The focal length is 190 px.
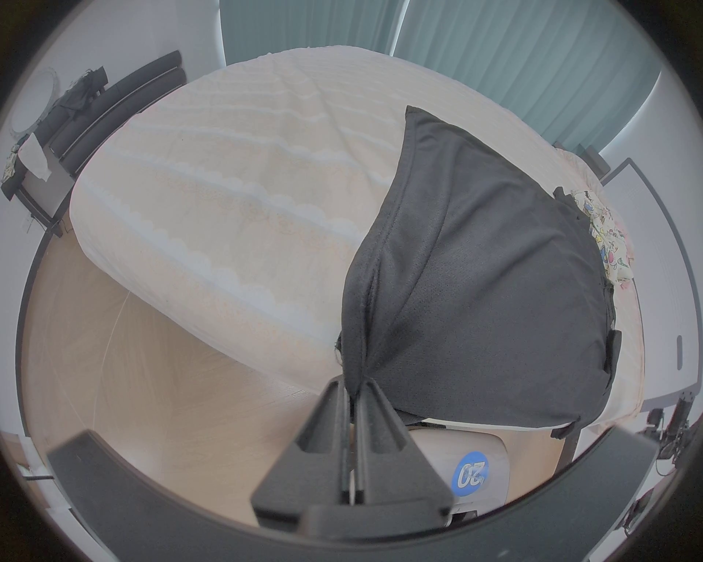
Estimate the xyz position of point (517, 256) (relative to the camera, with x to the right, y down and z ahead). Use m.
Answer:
(0.172, -0.025, 0.156)

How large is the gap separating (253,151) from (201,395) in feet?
2.008

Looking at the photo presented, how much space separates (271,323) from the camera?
11.9cm

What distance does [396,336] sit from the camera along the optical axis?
0.121 metres

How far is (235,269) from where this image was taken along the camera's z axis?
0.406ft

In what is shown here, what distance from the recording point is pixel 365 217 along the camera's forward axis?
0.154 meters

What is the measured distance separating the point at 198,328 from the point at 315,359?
108 millimetres

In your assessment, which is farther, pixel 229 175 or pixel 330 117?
pixel 330 117

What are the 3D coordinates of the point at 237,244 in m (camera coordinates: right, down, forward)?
(-0.085, -0.027, 0.129)

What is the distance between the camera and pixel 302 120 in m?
0.200

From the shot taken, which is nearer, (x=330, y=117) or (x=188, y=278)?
(x=188, y=278)

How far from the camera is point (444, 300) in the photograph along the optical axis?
13.0 cm

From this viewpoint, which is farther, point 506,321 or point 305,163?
point 305,163

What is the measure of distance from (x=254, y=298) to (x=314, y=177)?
0.121 metres

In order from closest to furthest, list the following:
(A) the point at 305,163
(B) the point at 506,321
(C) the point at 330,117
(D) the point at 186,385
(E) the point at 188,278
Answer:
(E) the point at 188,278 < (B) the point at 506,321 < (A) the point at 305,163 < (C) the point at 330,117 < (D) the point at 186,385

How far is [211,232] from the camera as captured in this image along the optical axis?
12.9cm

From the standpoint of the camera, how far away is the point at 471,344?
129mm

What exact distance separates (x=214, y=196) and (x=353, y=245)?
134 mm

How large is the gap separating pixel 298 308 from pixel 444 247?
4.82 inches

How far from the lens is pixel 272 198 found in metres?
0.148

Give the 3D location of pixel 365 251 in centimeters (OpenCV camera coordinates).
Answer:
(1.1, -2.1, 13.5)

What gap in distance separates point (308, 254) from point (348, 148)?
140 mm

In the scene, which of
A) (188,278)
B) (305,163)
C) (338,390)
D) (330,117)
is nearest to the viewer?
(338,390)
